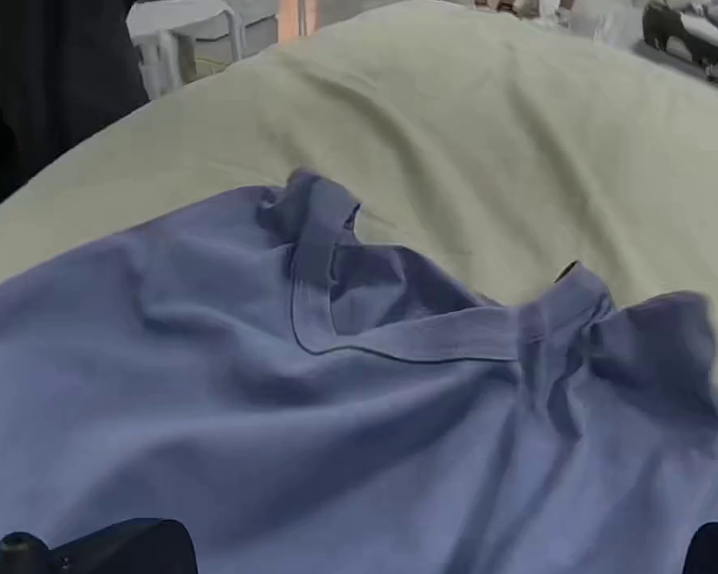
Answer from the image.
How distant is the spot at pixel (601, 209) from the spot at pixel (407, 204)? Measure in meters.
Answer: 0.14 meters
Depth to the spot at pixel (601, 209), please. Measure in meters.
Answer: 0.29 meters
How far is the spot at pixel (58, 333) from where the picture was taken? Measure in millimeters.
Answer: 184 millimeters
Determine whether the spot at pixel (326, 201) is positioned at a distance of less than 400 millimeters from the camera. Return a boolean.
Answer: true
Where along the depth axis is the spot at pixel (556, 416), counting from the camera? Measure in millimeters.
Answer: 167 millimeters
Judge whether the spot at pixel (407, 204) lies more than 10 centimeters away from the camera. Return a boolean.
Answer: true
